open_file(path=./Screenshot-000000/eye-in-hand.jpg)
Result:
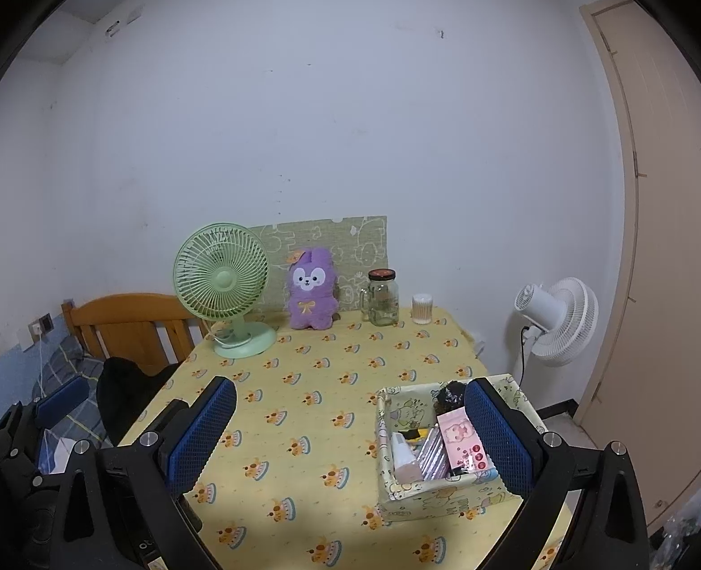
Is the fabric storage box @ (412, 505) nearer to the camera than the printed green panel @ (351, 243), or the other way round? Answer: the fabric storage box
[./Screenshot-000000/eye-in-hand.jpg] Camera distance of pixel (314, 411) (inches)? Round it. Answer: 17 in
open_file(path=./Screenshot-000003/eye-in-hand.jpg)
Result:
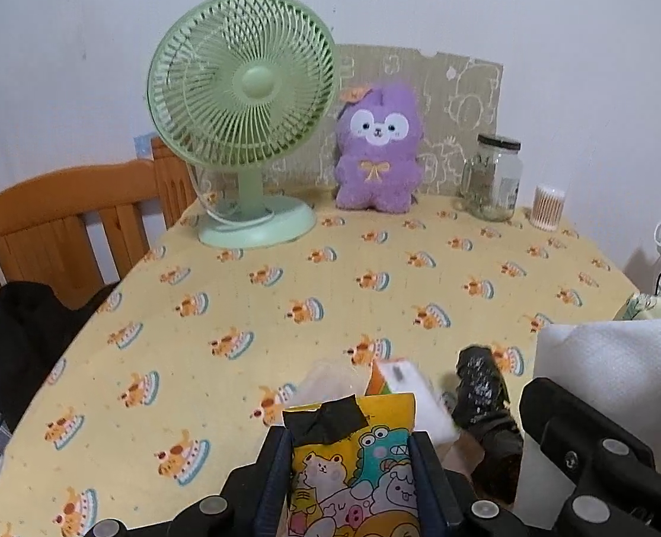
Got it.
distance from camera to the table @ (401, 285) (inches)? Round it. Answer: 15 in
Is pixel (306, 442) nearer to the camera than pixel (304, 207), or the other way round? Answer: pixel (306, 442)
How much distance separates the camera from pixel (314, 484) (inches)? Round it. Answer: 4 in
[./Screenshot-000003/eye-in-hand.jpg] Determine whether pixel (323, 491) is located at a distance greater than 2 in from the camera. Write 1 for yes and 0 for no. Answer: 1
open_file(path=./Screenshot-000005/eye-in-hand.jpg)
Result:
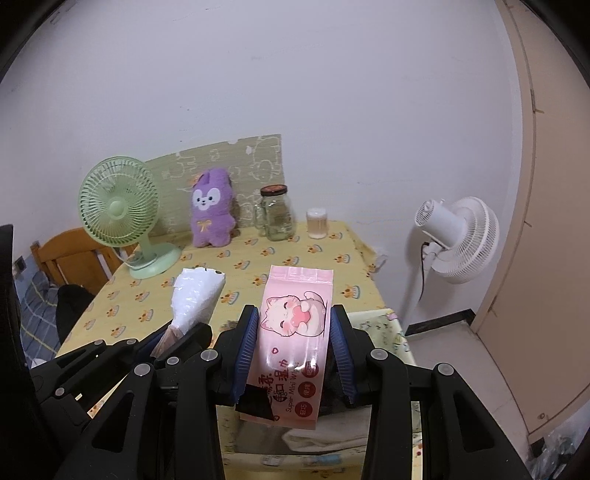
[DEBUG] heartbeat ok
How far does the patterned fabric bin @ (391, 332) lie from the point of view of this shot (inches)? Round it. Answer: 9 in
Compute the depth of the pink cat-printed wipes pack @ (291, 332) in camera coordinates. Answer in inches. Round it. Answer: 4 in
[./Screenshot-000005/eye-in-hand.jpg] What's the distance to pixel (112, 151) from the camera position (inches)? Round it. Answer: 21 in
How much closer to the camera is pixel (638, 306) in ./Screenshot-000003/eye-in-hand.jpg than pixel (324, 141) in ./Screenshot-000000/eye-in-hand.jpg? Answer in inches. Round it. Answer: 20 in
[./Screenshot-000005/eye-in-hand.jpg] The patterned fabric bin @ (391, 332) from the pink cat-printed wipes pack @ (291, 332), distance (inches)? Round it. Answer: 6 in
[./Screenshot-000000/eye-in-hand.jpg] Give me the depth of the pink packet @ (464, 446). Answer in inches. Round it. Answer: 10 in
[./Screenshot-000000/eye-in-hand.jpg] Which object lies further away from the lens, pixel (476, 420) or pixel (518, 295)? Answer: pixel (518, 295)
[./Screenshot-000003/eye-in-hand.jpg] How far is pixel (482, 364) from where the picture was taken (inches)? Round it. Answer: 8 in
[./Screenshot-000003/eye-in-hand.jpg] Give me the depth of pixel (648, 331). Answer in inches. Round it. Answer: 3 in
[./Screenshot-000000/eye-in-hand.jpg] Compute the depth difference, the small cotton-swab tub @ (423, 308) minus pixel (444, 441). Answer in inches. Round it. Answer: 18 in
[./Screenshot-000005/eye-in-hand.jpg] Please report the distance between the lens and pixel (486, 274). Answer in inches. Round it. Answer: 34 in
